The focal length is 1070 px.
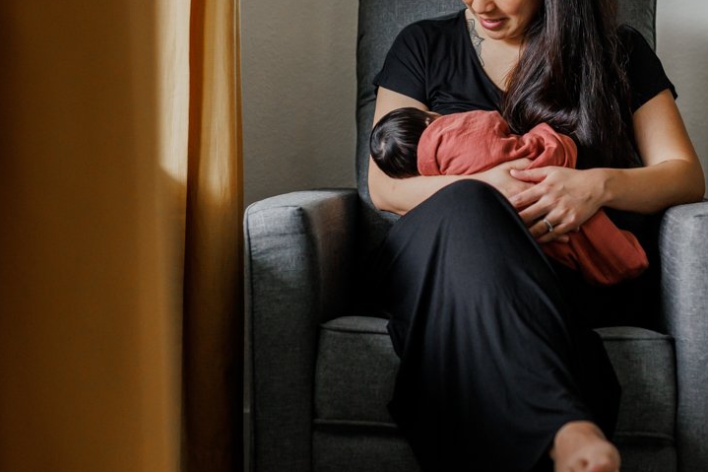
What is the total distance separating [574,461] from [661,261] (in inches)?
19.6

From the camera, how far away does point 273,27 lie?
2301 mm

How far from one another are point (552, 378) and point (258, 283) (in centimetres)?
42

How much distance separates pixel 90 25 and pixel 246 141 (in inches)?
78.7

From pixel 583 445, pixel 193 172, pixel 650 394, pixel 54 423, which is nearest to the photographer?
pixel 54 423

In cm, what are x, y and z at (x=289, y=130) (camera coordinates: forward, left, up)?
(233, 14, 23)

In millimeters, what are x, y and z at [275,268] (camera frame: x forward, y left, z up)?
(1484, 110, -45)

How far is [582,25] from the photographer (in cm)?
176

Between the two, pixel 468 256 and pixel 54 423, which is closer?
pixel 54 423

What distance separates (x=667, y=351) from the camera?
4.96 feet

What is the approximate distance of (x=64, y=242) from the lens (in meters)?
0.35

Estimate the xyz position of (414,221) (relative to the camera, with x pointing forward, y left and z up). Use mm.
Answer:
(1517, -83, 20)

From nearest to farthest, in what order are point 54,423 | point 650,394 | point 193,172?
point 54,423 → point 650,394 → point 193,172

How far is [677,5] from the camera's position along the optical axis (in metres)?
2.35

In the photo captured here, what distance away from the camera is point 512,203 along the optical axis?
156 centimetres

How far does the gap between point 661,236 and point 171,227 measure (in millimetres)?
723

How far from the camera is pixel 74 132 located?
13.6 inches

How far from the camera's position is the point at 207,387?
1807mm

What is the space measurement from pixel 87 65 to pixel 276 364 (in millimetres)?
1169

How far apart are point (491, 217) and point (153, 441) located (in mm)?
1119

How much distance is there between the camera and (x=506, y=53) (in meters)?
1.86

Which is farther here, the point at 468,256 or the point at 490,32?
the point at 490,32
